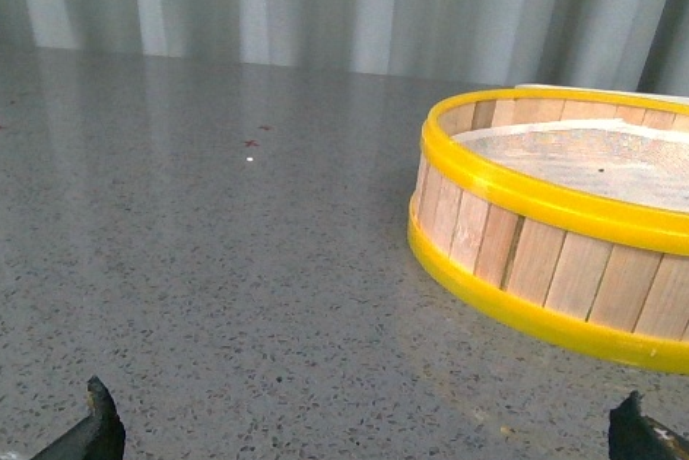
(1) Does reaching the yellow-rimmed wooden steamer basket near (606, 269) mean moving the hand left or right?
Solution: Right
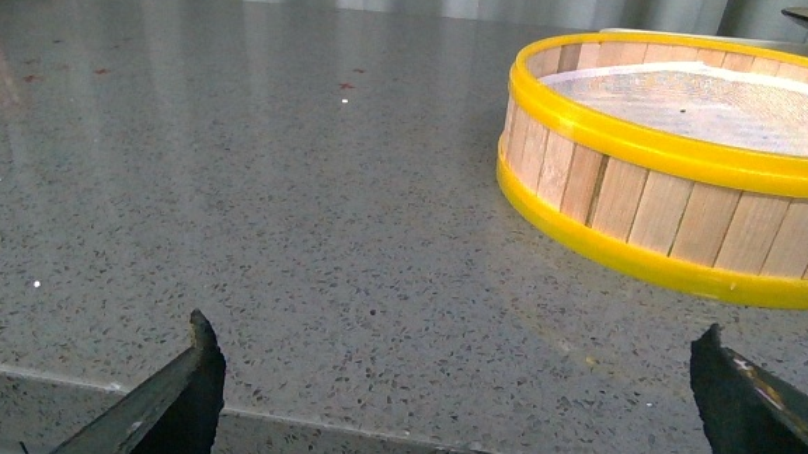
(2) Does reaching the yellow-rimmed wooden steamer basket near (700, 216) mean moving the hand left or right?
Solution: Right
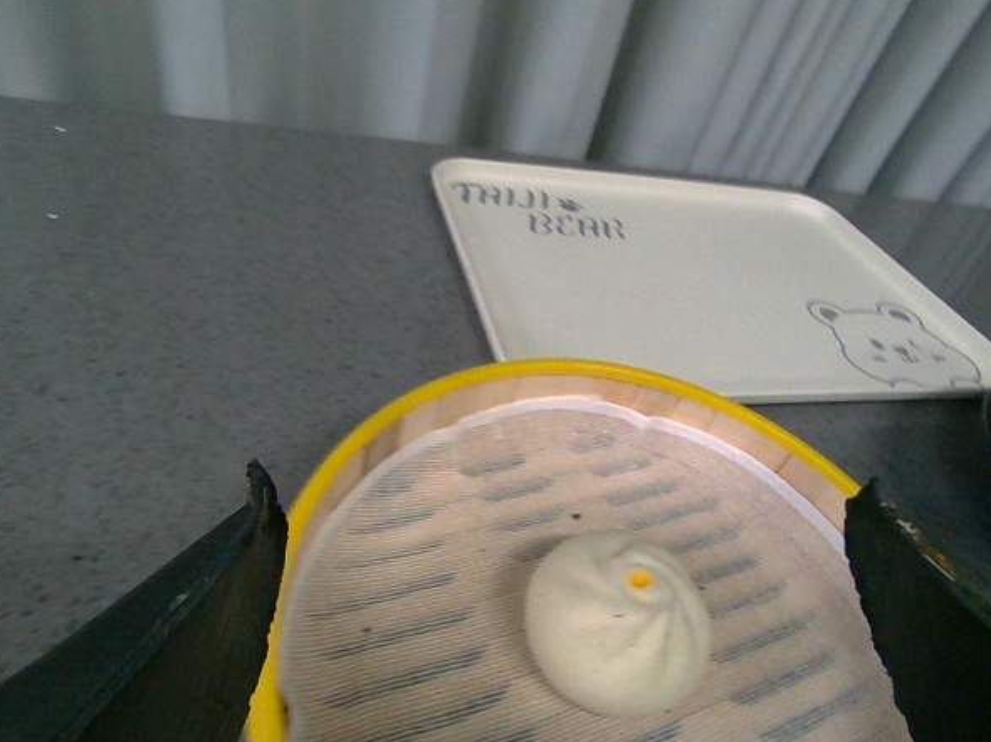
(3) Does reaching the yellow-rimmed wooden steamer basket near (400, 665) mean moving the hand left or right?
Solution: Left
